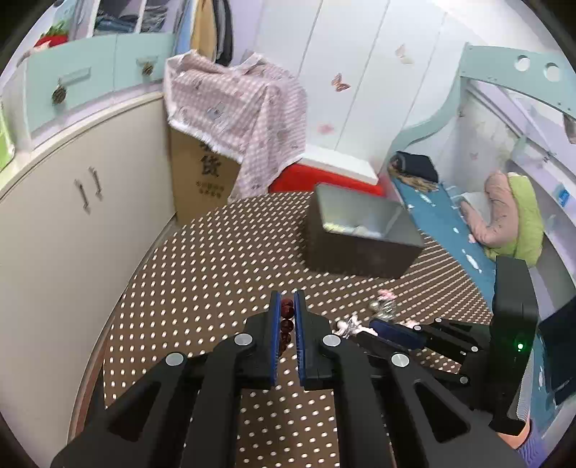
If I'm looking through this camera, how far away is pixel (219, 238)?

Depth: 0.276 m.

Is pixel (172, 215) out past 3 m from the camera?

no

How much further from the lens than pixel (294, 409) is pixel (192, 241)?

0.108 m.

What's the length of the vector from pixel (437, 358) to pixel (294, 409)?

Roughly 0.189 m in a straight line.

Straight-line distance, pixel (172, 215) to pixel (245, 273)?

Around 1.100 m.

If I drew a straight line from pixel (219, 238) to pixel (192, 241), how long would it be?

I get 0.035 m.

